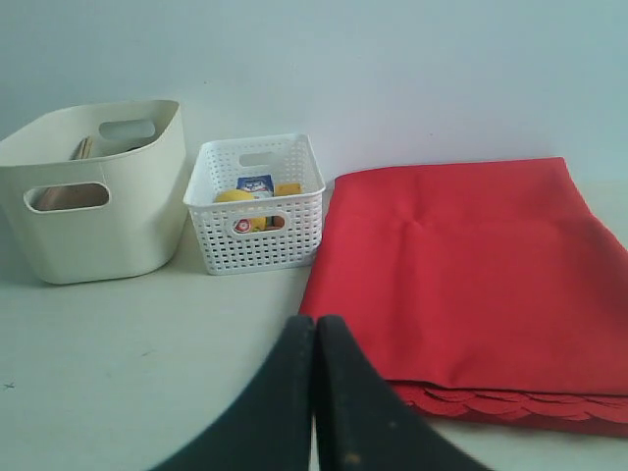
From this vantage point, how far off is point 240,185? 0.613 meters.
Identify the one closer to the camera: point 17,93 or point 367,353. Point 367,353.
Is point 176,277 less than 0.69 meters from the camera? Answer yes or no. Yes.
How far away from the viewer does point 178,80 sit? 0.654 meters.
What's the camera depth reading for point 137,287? 0.502 meters.
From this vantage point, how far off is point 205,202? 0.593 meters.
